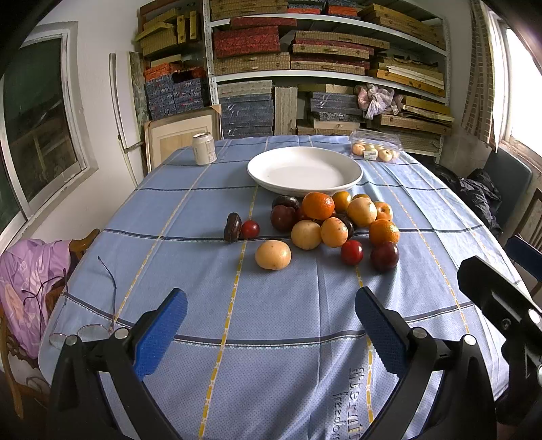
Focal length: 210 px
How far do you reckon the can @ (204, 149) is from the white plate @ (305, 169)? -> I'd say 28.5 centimetres.
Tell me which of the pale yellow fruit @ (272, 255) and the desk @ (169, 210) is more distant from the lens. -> Farther: the desk
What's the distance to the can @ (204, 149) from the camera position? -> About 53.0 centimetres.
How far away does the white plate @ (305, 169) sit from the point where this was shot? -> Close to 48.4 centimetres.
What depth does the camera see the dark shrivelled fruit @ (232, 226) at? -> Roughly 28.9 centimetres from the viewpoint.
